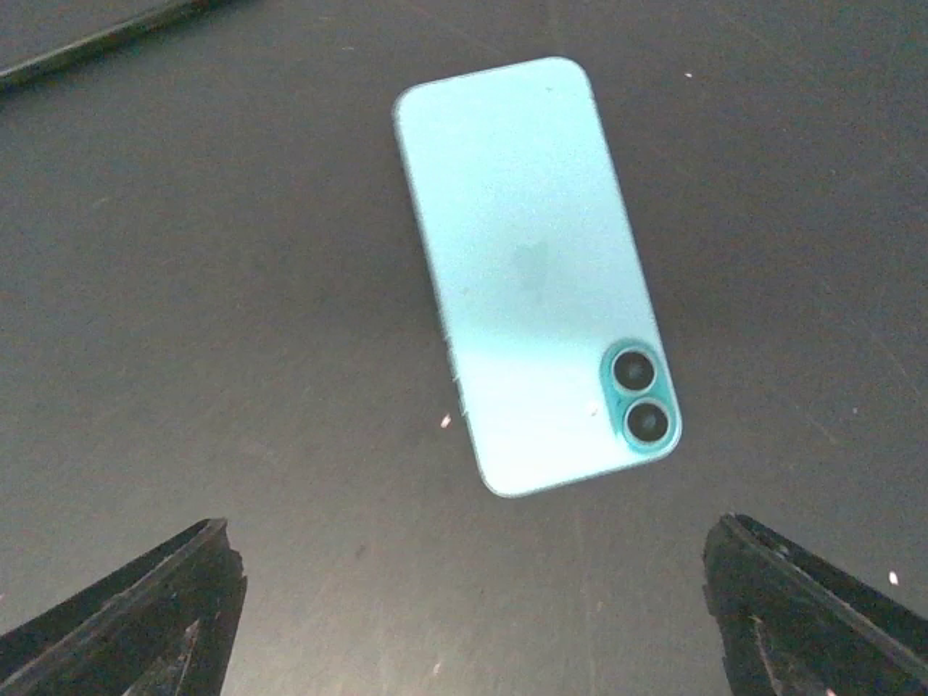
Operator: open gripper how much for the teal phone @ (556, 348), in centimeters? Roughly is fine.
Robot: Approximately 7 centimeters
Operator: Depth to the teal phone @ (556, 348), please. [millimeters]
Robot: Approximately 198 millimeters
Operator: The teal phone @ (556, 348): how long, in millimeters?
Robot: Approximately 149 millimeters
